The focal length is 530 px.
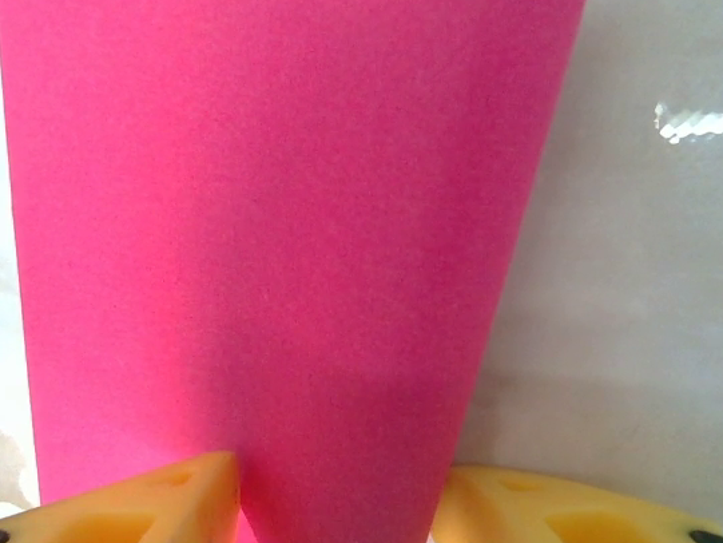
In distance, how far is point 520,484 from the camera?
7.5 centimetres

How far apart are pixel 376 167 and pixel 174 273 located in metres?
0.036

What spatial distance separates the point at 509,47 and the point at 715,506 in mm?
64

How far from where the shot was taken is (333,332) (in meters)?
0.071

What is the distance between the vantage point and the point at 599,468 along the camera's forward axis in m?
0.071

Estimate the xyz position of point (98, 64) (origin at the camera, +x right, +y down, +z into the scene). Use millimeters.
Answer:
(-36, -28, 70)

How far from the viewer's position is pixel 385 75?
58 mm

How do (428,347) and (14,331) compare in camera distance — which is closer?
(428,347)

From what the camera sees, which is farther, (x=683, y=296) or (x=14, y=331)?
(x=14, y=331)

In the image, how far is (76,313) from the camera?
0.283 feet

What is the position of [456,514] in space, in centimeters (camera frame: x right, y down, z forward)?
(1.4, 3.7, 8.0)

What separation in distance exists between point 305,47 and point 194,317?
0.139ft

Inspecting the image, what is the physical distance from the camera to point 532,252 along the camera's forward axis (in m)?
0.064

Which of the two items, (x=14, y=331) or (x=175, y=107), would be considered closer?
(x=175, y=107)

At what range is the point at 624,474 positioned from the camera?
2.78 inches

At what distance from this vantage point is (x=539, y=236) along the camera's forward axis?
0.209 ft

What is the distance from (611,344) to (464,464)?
2.8cm

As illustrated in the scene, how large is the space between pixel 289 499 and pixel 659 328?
2.31 inches

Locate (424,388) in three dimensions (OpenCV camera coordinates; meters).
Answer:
(0.008, 0.015, 0.070)

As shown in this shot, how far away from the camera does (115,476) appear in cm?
9.7
